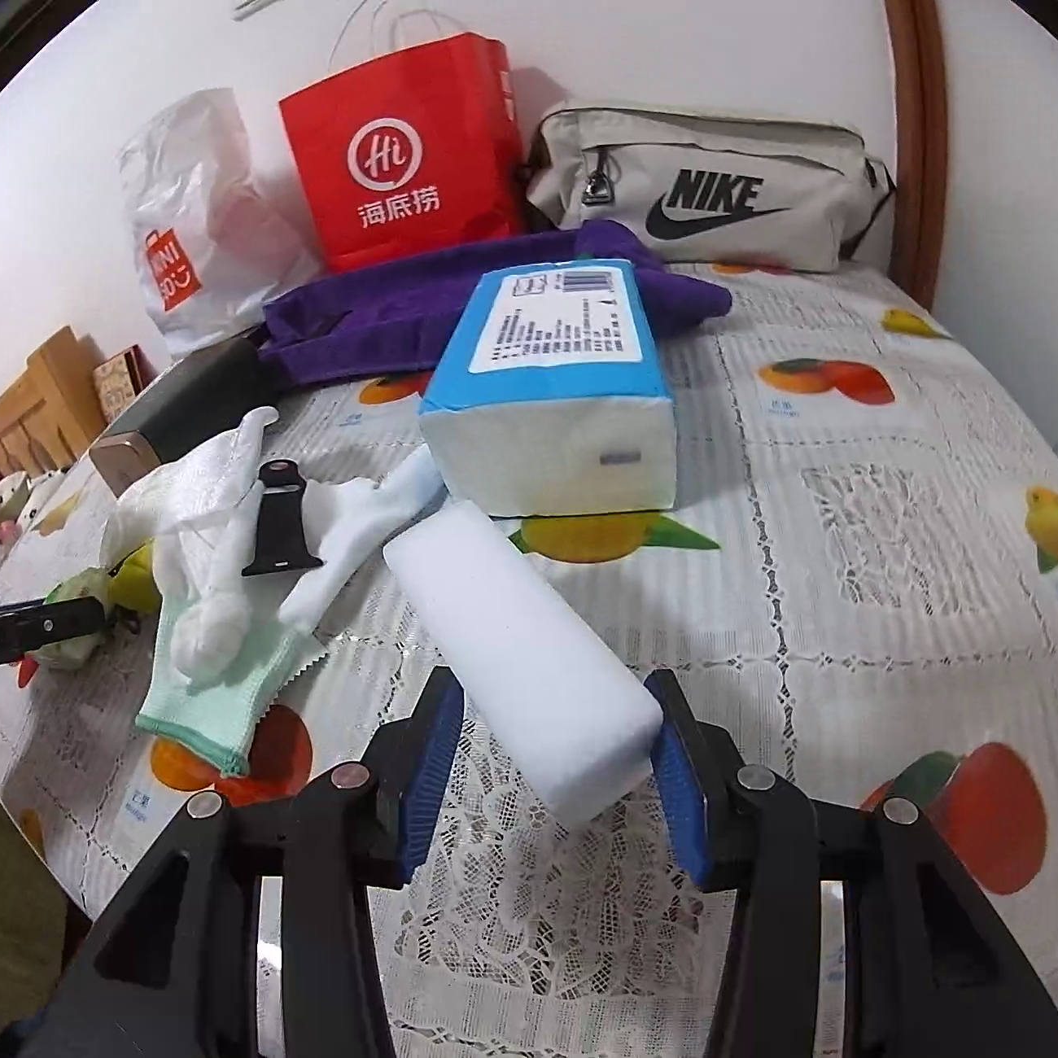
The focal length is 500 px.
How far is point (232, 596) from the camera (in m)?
0.161
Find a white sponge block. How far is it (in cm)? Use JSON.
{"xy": [576, 721], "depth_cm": 9.6}
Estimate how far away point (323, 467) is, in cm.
25.4
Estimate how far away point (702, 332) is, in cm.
30.4
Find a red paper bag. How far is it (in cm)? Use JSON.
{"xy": [404, 145], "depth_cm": 36.5}
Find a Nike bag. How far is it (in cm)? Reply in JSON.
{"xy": [744, 189], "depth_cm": 35.2}
